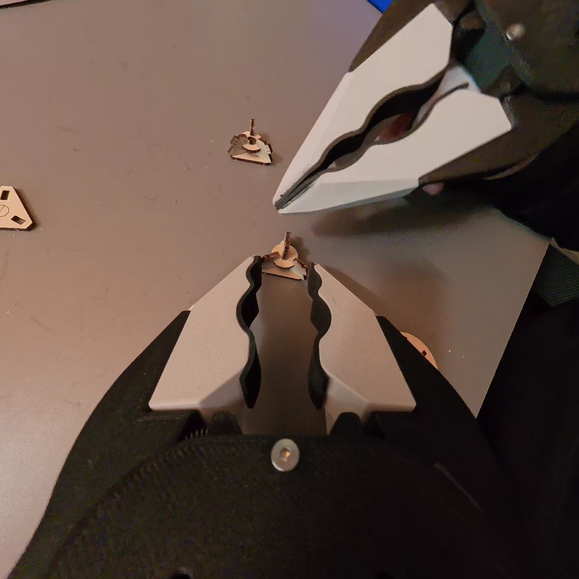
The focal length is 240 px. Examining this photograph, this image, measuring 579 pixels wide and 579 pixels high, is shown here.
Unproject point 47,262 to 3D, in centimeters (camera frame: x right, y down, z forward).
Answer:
(-13.3, -1.5, 13.3)

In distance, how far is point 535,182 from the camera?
20.6 cm

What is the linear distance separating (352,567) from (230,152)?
206 millimetres

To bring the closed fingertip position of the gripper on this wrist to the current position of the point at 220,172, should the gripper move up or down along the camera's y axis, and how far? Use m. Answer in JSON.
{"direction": "up", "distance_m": 0.070}

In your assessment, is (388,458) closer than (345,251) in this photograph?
Yes

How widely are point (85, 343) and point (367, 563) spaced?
0.486ft

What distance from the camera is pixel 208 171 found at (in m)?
0.174

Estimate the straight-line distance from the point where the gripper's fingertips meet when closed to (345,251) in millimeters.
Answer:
53

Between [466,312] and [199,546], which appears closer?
[199,546]

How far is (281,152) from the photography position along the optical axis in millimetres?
195

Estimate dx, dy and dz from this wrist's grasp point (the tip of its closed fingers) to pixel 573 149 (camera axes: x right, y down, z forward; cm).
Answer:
(20.8, -8.8, 2.5)

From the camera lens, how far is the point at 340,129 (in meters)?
0.108

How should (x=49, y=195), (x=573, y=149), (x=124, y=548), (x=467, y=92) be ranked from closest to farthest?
1. (x=124, y=548)
2. (x=467, y=92)
3. (x=49, y=195)
4. (x=573, y=149)

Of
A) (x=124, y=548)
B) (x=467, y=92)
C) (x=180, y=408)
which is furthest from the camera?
(x=467, y=92)

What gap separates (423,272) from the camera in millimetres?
193

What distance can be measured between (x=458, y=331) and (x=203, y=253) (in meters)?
0.194

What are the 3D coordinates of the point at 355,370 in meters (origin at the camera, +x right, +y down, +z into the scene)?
(0.020, 0.024, 0.072)

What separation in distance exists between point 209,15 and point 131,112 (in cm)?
13.8

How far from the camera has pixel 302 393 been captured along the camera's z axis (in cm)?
14.5

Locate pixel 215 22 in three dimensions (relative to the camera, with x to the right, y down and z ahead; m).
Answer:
(-0.067, -0.243, 0.221)

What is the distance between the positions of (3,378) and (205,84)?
0.766 feet

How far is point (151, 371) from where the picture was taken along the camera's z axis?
72 mm

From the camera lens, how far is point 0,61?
0.161m

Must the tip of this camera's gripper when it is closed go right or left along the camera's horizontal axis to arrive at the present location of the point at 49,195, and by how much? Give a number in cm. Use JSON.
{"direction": "left", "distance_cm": 14.2}

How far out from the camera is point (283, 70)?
0.224m

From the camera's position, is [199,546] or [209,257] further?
[209,257]
